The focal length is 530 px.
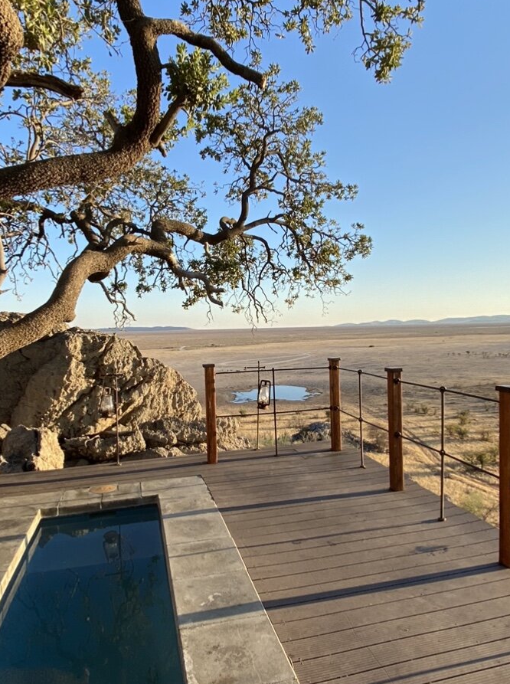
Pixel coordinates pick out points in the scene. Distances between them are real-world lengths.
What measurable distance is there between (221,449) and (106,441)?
1786 millimetres

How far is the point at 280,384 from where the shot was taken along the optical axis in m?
24.2

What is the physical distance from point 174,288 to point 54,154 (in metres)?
2.41

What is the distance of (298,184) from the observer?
7.52 meters

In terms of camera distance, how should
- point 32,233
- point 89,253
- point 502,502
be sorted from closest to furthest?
point 502,502 < point 89,253 < point 32,233

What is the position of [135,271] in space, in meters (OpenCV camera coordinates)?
(-1.85, -1.09, 8.18)

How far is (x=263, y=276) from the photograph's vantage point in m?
8.03

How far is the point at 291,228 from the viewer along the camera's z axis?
298 inches

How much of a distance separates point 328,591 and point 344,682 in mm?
891

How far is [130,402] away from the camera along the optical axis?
8986 millimetres

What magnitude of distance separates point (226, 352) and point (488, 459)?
3785 centimetres

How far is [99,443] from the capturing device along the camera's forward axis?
8.11 meters

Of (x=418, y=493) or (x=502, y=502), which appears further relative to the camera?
(x=418, y=493)

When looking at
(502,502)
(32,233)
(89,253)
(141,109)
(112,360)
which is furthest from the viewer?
(112,360)

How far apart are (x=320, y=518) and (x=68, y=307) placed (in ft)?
10.2

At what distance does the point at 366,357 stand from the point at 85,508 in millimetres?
35069

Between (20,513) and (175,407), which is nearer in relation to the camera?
(20,513)

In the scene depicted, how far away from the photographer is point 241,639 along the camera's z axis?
2.98 m

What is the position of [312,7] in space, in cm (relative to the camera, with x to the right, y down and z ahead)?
(65, -377, 592)

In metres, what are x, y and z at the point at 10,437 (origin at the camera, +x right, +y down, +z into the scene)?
(-3.47, 1.36, 7.56)

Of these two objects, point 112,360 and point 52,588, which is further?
point 112,360

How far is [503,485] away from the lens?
3681 millimetres

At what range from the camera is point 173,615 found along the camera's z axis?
341 cm
